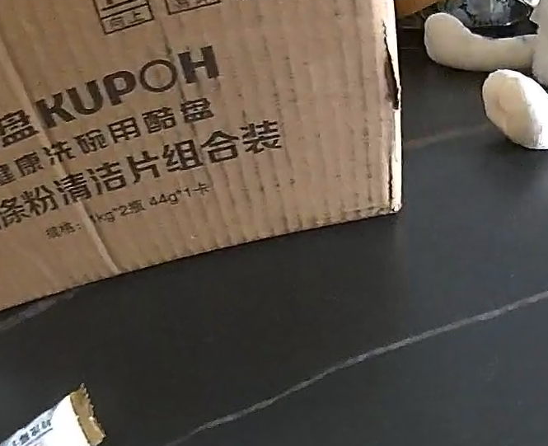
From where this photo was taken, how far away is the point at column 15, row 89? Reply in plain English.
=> The distance from the camera to the point at column 15, row 89 is 161 mm.
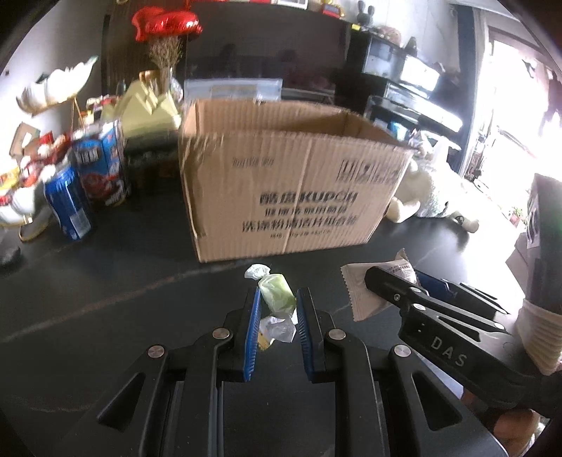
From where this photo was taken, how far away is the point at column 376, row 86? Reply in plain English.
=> The distance from the camera to the point at column 376, row 86 is 1096 mm.
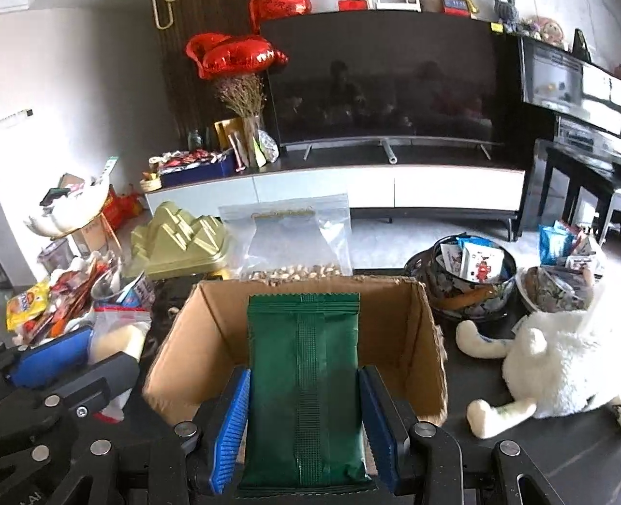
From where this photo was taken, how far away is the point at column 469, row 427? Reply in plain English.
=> The distance from the camera to the point at column 469, row 427 is 267 mm.
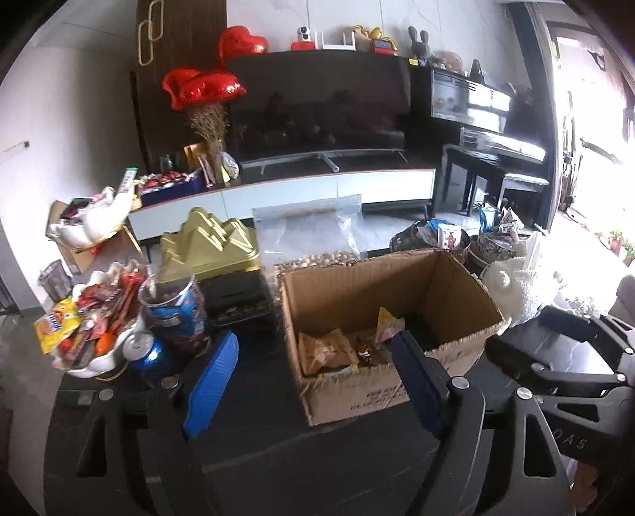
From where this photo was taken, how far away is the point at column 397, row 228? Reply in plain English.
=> The distance from the camera to the point at column 397, row 228 is 1486 mm.
